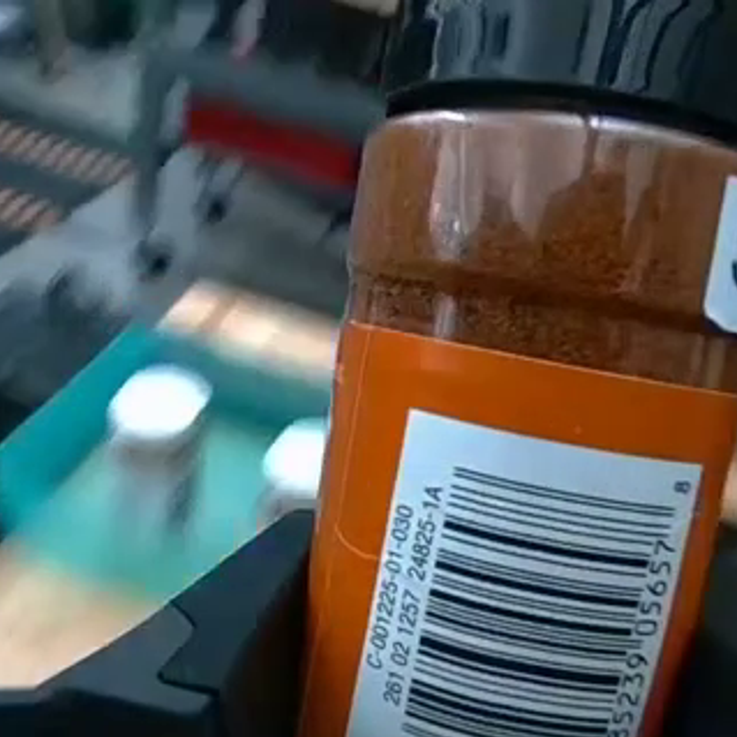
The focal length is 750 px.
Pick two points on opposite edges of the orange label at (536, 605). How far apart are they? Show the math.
Physical span ≈ 3.8 cm
Endpoints: (312, 563), (689, 635)
Span in the image = sqrt((689 - 312)^2 + (635 - 563)^2) = 384 px
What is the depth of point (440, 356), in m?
0.07
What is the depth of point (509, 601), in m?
0.07
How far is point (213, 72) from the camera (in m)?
2.00
